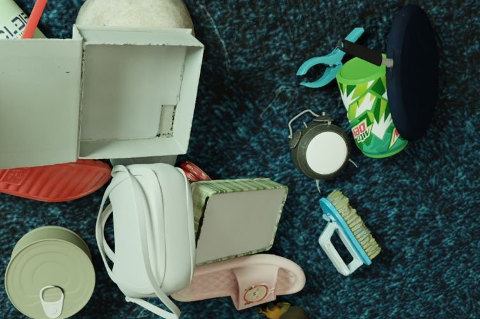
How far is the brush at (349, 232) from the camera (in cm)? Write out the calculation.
Edge pixels: (322, 197), (367, 265)
True span parallel to the image plane ≈ 13.4 cm
Span in the image = √((367 - 322)² + (265 - 197)²) = 82 px
Focal length ≈ 590 px
Depth = focal length · true span / span in the image = 590 · 13.4 / 82 = 96.4 cm
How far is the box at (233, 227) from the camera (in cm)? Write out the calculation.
Edge pixels: (192, 194), (287, 194)
True span parallel to the image plane ≈ 14.1 cm
Span in the image = 287 - 192 = 95 px
Depth = focal length · true span / span in the image = 590 · 14.1 / 95 = 87.6 cm
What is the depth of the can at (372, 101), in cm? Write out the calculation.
Edge pixels: (354, 57), (385, 157)
True span parallel to the image plane ≈ 16.0 cm
Span in the image = √((385 - 354)² + (157 - 57)²) = 105 px
Depth = focal length · true span / span in the image = 590 · 16.0 / 105 = 89.9 cm
